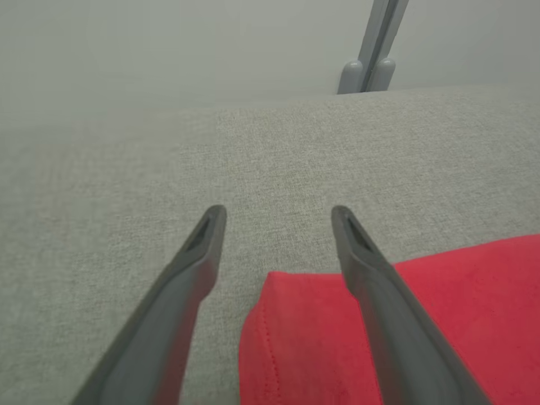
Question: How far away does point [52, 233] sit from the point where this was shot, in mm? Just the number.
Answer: 177

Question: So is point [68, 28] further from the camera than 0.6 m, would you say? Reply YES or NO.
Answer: NO

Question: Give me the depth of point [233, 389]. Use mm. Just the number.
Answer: 126

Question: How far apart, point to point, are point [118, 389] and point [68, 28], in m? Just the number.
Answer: 0.563

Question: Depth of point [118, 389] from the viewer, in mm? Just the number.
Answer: 52

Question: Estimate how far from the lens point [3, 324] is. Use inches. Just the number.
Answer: 5.7

